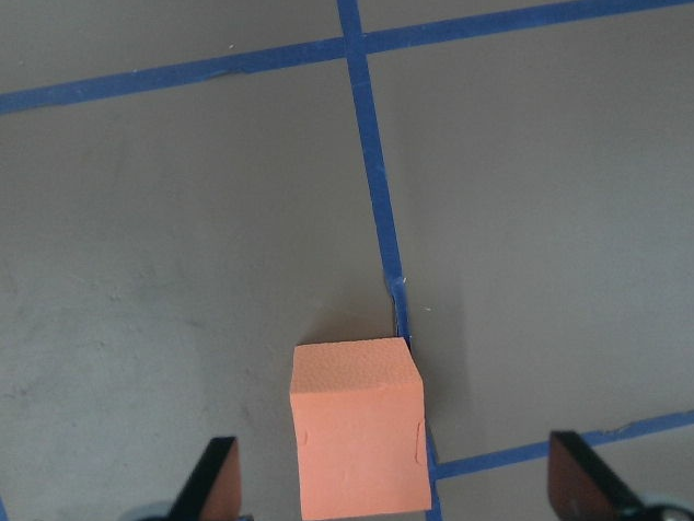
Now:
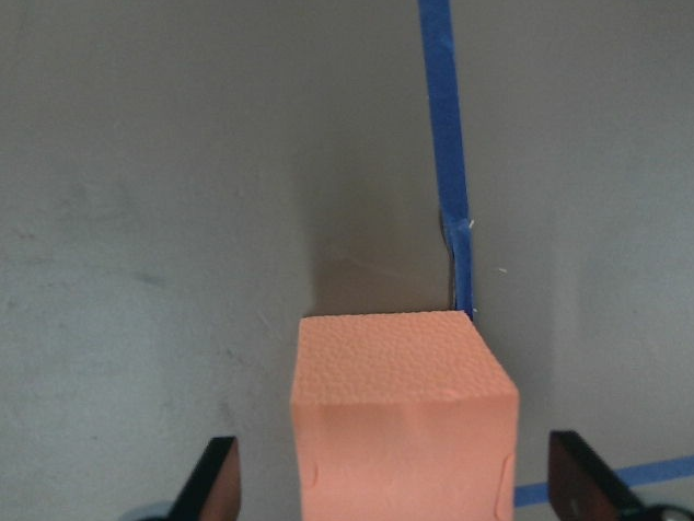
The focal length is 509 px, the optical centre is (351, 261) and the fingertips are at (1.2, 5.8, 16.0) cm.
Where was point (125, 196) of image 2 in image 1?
[180, 271]
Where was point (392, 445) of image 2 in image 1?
[350, 418]
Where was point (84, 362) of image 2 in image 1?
[150, 382]
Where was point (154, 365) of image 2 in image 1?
[197, 382]
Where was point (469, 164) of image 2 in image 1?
[400, 242]
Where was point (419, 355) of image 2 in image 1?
[368, 364]
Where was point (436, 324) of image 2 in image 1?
[383, 346]
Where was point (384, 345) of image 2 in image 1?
[348, 360]
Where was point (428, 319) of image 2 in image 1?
[379, 343]
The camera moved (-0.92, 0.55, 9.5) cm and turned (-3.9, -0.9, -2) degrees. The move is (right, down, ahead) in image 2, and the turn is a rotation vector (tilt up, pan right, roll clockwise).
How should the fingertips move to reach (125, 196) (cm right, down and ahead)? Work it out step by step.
Match in image 1: (180, 271)
Lens distortion: small
With the camera's turn undone = (180, 271) rotated by (3.9, 0.9, 2) degrees = (189, 231)
Shift in x = 189 - 125 = 64 px
Pixels from centre = 189 - 351 = -162 px
Depth = (focal length * move right - pixels from centre * move ahead) / shift = (509 * (-0.92) - (-162) * 9.5) / 64 = (-468.28 - (-1539)) / 64 = 1070.72 / 64 = 16.7 cm
Right of the camera = (x - centre x) * depth / focal length = (125 - 351) * 16.7 / 509 = -7.4 cm
Down from the camera = (y - centre y) * depth / focal length = (196 - 261) * 16.7 / 509 = -2.1 cm
Offset = (right, down, depth) - fingertips = (-7.4, -2.1, 16.7) - (1.2, 5.8, 16.0) = (-8.6, -7.9, 0.7) cm
Would closing now pinch that exact spot? no
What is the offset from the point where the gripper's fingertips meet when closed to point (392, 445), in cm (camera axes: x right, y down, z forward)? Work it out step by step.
Match in image 1: (350, 418)
Lens distortion: small
With the camera's turn undone = (350, 418) rotated by (3.9, 0.9, 2) degrees = (353, 381)
Shift in y = 381 - 445 = -64 px
Pixels from centre = 381 - 261 = 120 px
Depth = (focal length * move down - pixels from centre * move ahead) / shift = (509 * 0.55 - 120 * 9.5) / (-64) = (279.95 - 1140) / (-64) = -860.05 / (-64) = 13.4 cm
Right of the camera = (x - centre x) * depth / focal length = (392 - 351) * 13.4 / 509 = 1.1 cm
Down from the camera = (y - centre y) * depth / focal length = (445 - 261) * 13.4 / 509 = 4.8 cm
Offset = (right, down, depth) - fingertips = (1.1, 4.8, 13.4) - (1.2, 5.8, 16.0) = (-0.1, -1.0, -2.6) cm
Would closing now pinch that exact spot? maybe
